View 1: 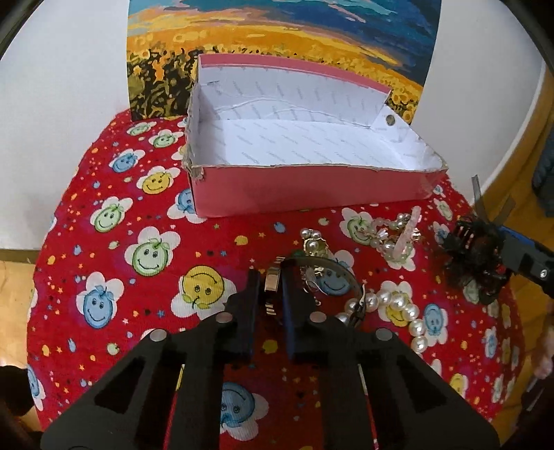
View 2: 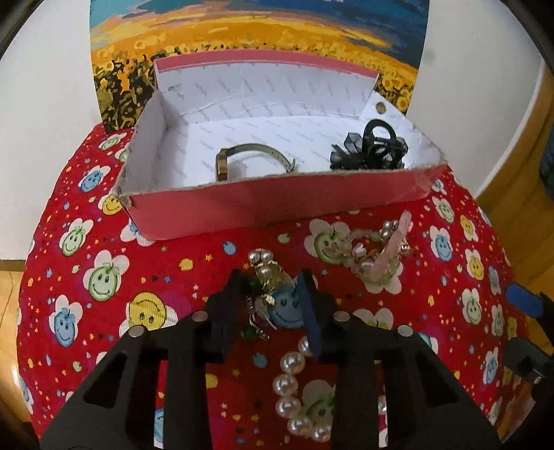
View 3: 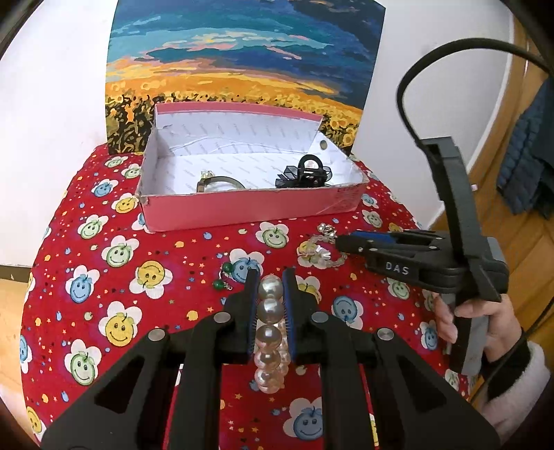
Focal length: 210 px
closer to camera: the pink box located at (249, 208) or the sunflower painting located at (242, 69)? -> Weighing the pink box located at (249, 208) against the sunflower painting located at (242, 69) for camera distance, the nearer is the pink box.
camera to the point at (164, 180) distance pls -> The point at (164, 180) sits 0.287 metres from the camera.
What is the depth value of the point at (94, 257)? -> The point at (94, 257) has a depth from the camera of 0.173 metres.
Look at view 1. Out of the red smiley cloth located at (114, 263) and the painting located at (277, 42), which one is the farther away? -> Looking at the red smiley cloth located at (114, 263) and the painting located at (277, 42), the one further back is the painting.
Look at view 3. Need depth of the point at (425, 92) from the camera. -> Looking through the camera, the point at (425, 92) is about 0.461 metres away.
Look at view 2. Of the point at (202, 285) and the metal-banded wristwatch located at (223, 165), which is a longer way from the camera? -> Between the point at (202, 285) and the metal-banded wristwatch located at (223, 165), the one lying at greater depth is the metal-banded wristwatch located at (223, 165).
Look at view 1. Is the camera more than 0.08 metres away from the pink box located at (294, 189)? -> yes
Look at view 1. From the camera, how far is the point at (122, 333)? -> Along the camera's viewing axis, the point at (122, 333) is 0.103 metres out.
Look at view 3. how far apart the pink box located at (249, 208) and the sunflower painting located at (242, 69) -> The straight-line distance between the pink box located at (249, 208) and the sunflower painting located at (242, 69) is 0.268 metres.
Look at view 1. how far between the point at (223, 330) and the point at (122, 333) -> From the point at (223, 330) to the point at (122, 333) it is 0.094 metres.
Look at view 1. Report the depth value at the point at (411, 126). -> Measured from the camera, the point at (411, 126) is 0.375 metres away.
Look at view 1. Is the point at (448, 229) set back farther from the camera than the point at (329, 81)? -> no
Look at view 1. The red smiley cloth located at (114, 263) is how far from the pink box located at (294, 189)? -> A string stretched from the pink box located at (294, 189) to the red smiley cloth located at (114, 263) would measure 0.153 metres.
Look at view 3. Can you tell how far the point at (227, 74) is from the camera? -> Relative to the camera, the point at (227, 74) sits at a depth of 0.309 metres.
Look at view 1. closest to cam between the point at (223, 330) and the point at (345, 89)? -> Of the point at (223, 330) and the point at (345, 89), the one in front from the camera's view is the point at (223, 330).
